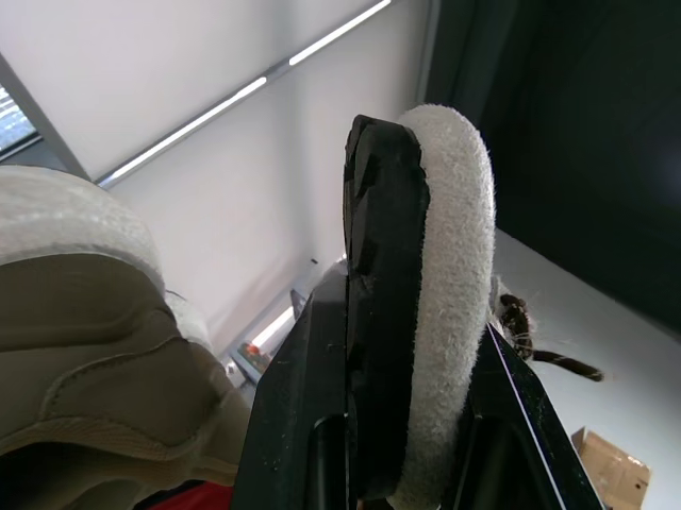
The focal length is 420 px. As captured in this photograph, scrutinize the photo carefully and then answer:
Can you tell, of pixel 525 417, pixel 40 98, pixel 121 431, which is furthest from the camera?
pixel 40 98

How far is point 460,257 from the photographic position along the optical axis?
61 mm

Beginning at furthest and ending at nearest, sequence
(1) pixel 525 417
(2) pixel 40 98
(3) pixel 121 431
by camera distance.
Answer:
(2) pixel 40 98
(3) pixel 121 431
(1) pixel 525 417

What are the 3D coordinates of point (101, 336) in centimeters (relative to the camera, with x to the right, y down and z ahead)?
(-6.2, 2.2, 10.6)

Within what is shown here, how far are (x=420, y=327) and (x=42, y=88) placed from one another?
3.683 ft

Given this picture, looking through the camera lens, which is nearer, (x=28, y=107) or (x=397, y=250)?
(x=397, y=250)

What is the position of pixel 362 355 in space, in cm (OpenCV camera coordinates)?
(0.3, 1.6, 6.3)

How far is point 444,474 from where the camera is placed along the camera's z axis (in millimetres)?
62

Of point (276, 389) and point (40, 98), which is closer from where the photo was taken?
point (276, 389)

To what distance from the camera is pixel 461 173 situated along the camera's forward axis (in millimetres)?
64

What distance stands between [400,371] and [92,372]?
7.7cm

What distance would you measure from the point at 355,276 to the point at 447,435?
0.090 ft

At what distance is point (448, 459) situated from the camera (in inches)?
2.41

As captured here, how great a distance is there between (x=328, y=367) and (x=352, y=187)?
36 millimetres

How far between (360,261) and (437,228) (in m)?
0.014

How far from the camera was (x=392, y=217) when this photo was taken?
0.218 feet

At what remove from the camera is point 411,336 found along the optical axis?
62 millimetres

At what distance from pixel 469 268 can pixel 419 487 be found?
34mm

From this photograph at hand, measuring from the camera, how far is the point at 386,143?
71 mm

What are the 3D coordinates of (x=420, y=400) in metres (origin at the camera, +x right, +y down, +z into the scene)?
(0.011, 0.022, 0.060)

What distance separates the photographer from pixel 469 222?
2.42 inches

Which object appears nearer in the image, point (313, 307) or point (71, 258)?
point (313, 307)

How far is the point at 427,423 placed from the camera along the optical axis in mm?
60
